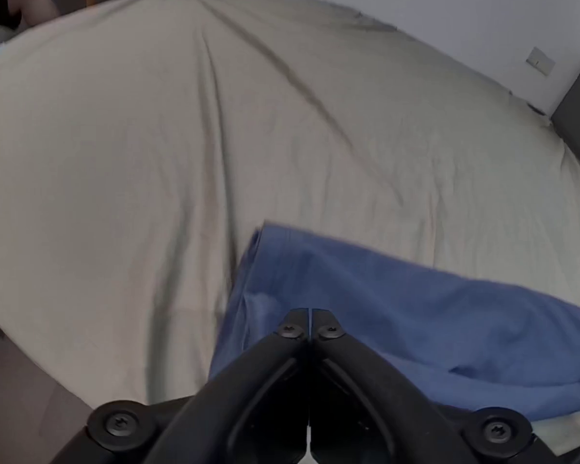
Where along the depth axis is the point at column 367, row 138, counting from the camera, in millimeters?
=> 345 millimeters or so.
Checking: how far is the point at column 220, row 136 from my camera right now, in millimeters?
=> Somewhere near 282 millimeters.
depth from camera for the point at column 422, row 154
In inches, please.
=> 14.1 inches or so.
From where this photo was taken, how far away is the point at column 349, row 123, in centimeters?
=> Estimated at 35.5 centimeters.
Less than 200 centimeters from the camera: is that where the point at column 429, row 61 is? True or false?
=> True
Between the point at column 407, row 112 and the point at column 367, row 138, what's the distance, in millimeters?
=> Roughly 161 millimeters.
